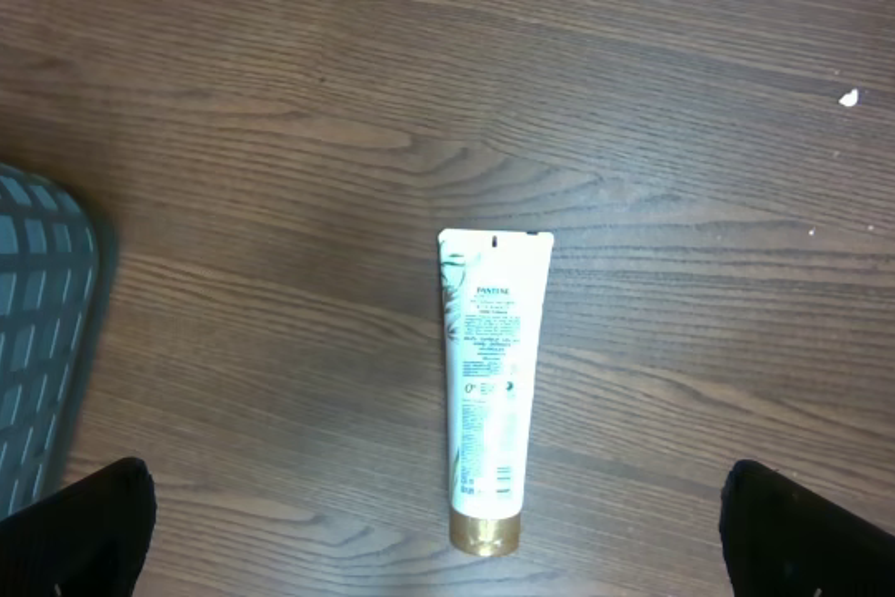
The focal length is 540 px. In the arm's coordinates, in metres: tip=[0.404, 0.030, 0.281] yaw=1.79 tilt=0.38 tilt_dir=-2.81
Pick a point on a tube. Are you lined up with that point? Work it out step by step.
Tube: at (496, 262)
Spot straight below the gripper: (447, 321)
Offset right in the image ≈ 0.032 m
Offset up in the image ≈ 0.040 m
Image right, in the arm's axes = (cos(yaw), sin(yaw)) = (cos(1.79), sin(1.79)) = (-0.217, 0.976)
Image up, in the arm's axes = (-sin(yaw), cos(yaw)) = (-0.976, -0.217)
Move = offset right * image right + offset up * image up = 0.032 * (-0.217, 0.976) + 0.040 * (-0.976, -0.217) = (-0.046, 0.023) m
Target = tip + move = (0.404, 0.030) + (-0.046, 0.023) = (0.358, 0.053) m
Length of the move = sqrt((-0.046)^2 + 0.023^2) = 0.051 m
Lined up (within 0.02 m)? 0.051 >= 0.02, so no
